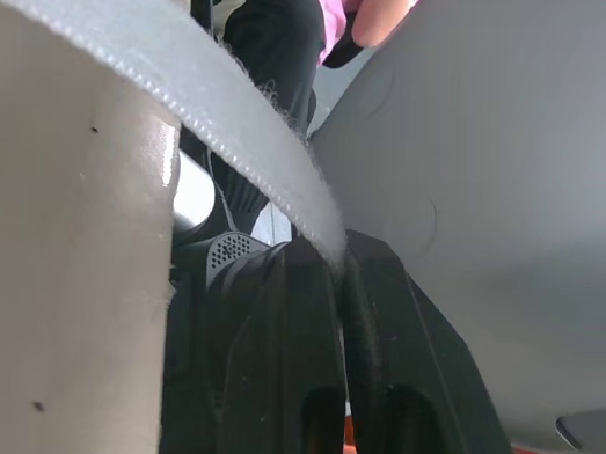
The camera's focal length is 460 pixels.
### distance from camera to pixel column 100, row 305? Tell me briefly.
Depth: 10.1 cm.

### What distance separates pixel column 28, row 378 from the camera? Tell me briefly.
It's about 8.3 cm away.

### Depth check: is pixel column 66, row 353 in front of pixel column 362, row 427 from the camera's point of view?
no

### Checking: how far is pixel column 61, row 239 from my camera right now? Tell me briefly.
Approximately 10.1 cm.

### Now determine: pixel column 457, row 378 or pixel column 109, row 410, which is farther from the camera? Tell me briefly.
The farther one is pixel column 109, row 410.

